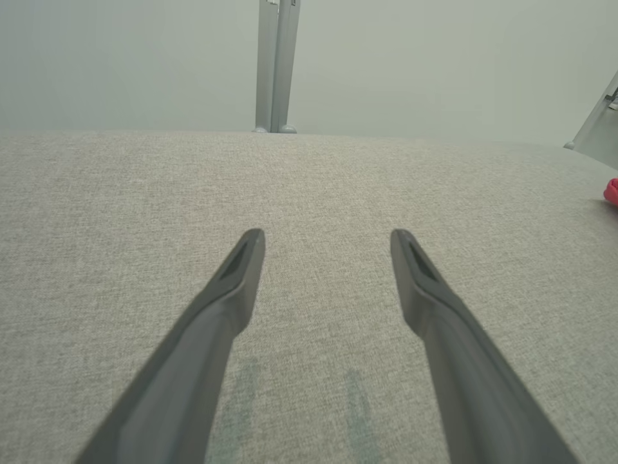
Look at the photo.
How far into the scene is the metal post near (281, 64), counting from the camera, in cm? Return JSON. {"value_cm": 59.7}
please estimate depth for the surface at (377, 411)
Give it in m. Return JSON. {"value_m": 0.137}
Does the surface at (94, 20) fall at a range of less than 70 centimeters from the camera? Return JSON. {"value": true}
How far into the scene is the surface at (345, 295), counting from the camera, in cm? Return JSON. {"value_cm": 18.0}
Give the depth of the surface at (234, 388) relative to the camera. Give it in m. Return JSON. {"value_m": 0.136}
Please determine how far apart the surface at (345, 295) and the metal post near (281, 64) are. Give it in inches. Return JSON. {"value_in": 22.0}
